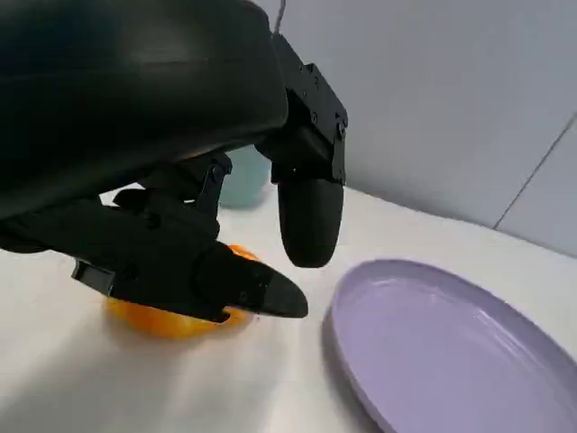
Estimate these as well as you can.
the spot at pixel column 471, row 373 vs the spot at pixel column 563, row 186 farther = the spot at pixel column 563, row 186
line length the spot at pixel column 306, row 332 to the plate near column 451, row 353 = 11 centimeters
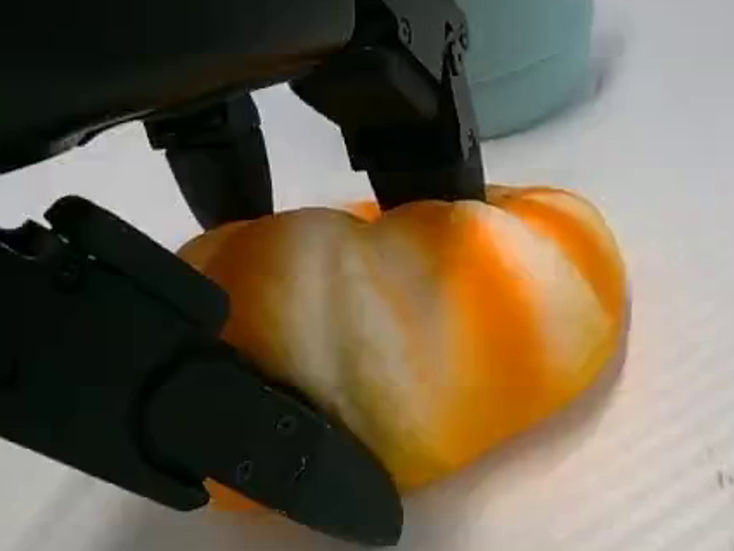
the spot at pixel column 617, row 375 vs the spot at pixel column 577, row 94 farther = the spot at pixel column 577, row 94
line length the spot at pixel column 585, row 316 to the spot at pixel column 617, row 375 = 2 centimeters
